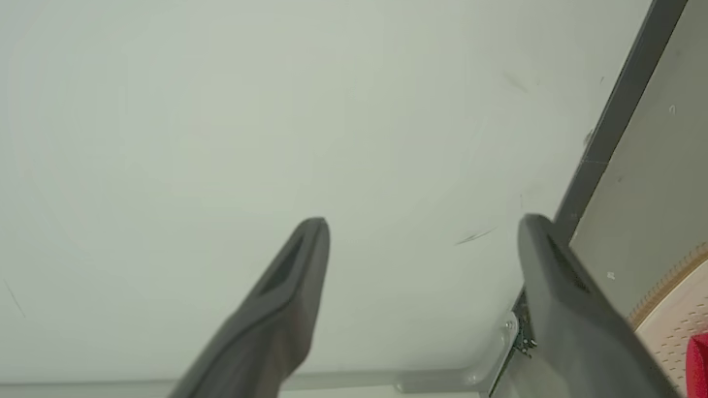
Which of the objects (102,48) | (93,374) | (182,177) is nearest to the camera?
(102,48)

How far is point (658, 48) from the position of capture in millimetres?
578

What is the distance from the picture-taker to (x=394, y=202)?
71.1 centimetres

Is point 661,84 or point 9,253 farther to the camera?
point 9,253

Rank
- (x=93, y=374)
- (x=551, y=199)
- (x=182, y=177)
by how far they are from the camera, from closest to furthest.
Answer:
(x=182, y=177) → (x=551, y=199) → (x=93, y=374)

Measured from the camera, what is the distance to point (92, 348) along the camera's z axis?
82.3cm

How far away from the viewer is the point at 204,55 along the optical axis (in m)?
0.545

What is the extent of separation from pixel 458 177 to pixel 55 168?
20.47 inches

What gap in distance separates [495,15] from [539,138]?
8.00 inches

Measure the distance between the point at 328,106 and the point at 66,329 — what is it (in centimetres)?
56.3

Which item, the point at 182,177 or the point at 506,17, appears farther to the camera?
the point at 182,177

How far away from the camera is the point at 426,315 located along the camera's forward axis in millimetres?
886

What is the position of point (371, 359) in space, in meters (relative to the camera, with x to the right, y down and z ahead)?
(0.037, 0.309, 0.918)

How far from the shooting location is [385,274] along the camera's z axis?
80.3 cm

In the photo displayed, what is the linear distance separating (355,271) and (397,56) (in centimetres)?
36.5

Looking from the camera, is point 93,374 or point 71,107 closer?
point 71,107

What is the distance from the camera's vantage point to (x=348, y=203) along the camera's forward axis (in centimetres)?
70.2

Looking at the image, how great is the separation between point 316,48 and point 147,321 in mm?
530

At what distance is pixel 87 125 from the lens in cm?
57.9

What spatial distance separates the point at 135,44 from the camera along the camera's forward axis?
1.735ft

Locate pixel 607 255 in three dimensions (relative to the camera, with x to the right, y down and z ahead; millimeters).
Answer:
(363, 80, 655)

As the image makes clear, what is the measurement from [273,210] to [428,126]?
0.246m

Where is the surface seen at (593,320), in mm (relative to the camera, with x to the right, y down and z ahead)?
(39, 20, 74)
